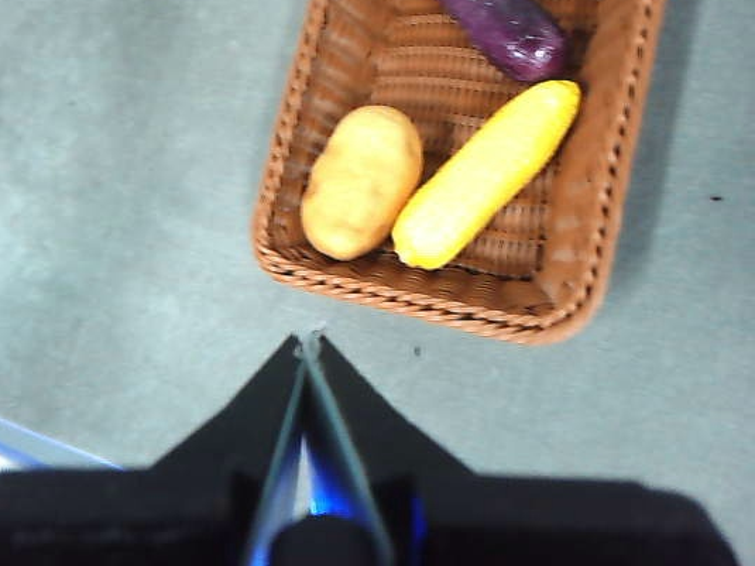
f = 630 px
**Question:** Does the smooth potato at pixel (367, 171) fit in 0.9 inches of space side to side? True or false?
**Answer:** false

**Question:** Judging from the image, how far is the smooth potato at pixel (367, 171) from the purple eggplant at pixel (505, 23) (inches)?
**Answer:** 4.5 inches

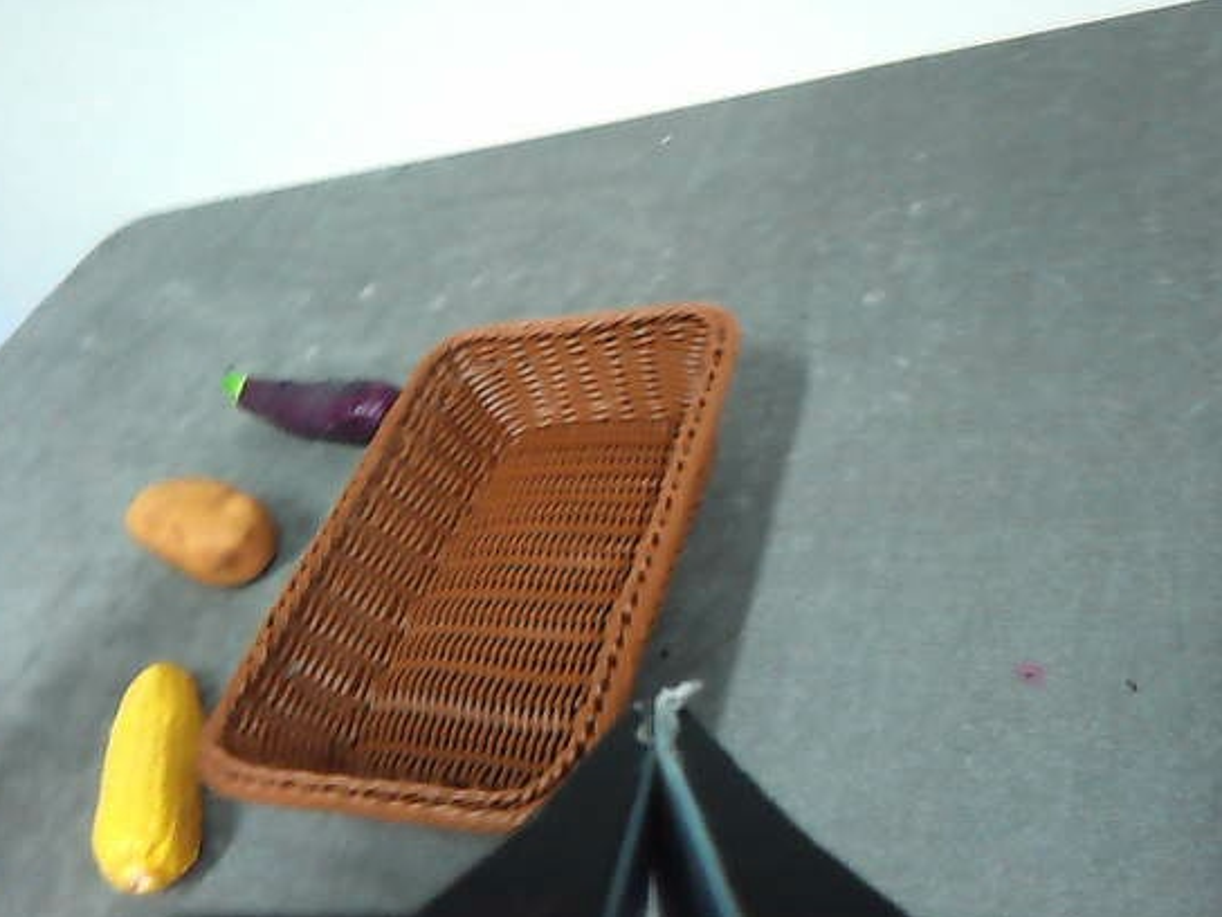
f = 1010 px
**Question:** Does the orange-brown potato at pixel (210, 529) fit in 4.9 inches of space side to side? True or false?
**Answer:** true

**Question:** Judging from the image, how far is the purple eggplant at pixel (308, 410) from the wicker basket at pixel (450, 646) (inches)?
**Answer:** 8.9 inches

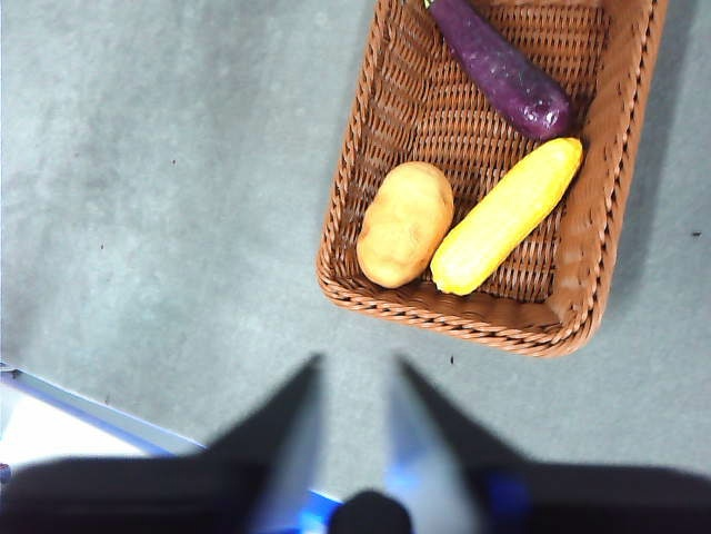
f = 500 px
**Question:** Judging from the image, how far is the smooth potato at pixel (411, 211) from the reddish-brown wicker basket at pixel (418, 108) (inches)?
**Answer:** 4.5 inches

